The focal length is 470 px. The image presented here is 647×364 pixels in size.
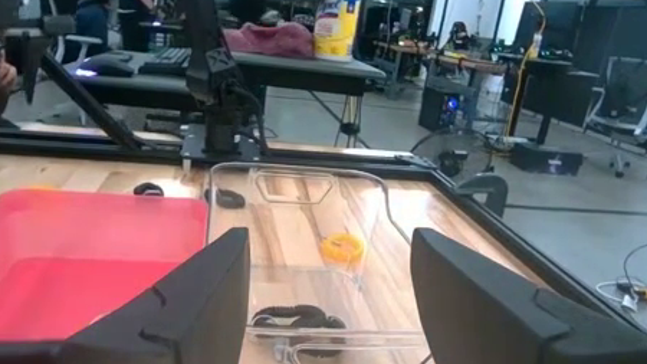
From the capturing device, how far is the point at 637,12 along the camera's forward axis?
394.9cm

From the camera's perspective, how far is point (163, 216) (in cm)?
43.7

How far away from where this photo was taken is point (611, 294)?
7.736 ft

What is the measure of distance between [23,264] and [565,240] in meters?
3.028

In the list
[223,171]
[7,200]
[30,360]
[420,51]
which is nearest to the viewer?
[30,360]

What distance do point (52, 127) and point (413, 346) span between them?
704 millimetres

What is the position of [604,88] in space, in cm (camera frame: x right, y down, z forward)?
(235.5, -78.9, 402.9)

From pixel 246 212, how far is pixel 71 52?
3538mm

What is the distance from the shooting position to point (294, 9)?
1315 mm

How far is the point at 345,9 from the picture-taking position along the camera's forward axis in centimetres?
114.1

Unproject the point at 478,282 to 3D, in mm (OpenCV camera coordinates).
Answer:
(25, 16, 79)

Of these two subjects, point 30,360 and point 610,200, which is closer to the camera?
point 30,360

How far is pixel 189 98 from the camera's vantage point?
1.043 metres

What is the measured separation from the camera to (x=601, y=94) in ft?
13.304

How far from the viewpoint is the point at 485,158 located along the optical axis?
310.0cm

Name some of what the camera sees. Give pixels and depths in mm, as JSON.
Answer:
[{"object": "bin", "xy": [309, 282], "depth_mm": 471}]

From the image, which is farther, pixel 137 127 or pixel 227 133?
pixel 137 127

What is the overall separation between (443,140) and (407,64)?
93.91 inches
